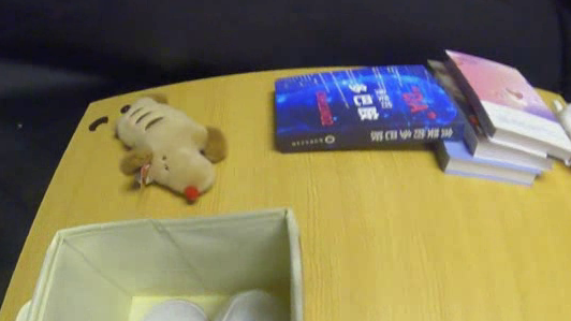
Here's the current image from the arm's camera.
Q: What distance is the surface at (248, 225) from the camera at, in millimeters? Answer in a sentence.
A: The camera sees the surface at (248, 225) at a depth of 245 mm.
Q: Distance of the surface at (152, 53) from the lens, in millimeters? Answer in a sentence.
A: The z-distance from the camera to the surface at (152, 53) is 706 mm.
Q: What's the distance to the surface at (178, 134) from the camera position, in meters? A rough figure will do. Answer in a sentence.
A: The surface at (178, 134) appears at a camera distance of 0.49 m.
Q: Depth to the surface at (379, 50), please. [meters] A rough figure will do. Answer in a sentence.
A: The range from the camera to the surface at (379, 50) is 0.73 m.
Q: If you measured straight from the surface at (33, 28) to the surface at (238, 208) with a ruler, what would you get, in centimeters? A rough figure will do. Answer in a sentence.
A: The direct distance between the surface at (33, 28) and the surface at (238, 208) works out to 65 cm.
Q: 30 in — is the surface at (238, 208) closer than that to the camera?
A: yes
